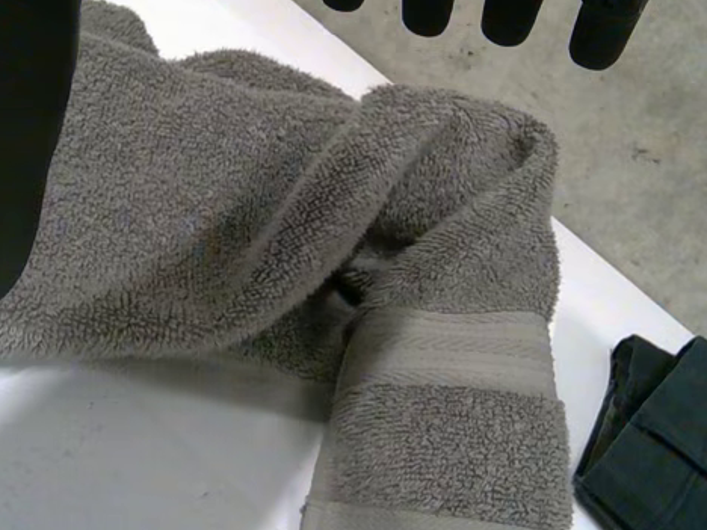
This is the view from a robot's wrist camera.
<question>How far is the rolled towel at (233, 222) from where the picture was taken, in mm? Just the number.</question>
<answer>245</answer>
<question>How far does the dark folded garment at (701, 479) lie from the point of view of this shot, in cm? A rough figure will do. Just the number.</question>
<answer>31</answer>
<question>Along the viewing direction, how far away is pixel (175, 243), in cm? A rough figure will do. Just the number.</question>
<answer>23</answer>
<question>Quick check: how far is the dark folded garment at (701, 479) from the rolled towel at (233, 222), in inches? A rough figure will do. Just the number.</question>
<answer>10</answer>
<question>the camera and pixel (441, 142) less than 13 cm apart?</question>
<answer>Nope.</answer>
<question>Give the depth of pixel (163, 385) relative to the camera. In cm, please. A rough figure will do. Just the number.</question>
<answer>21</answer>
